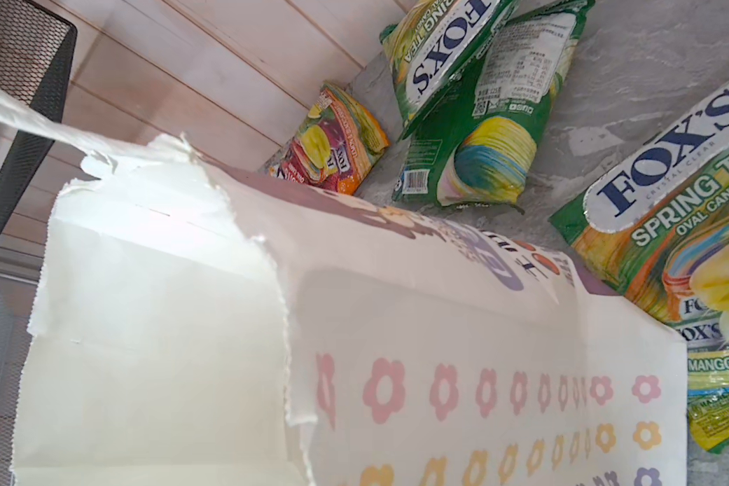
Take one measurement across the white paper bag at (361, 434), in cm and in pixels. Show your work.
True span ~ 30.1 cm
Opposite edges: (15, 434), (685, 434)
Apparent span = 685 - 15 = 670 px
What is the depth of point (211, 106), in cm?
53.6
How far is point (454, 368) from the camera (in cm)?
11.3
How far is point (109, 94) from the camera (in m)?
0.509
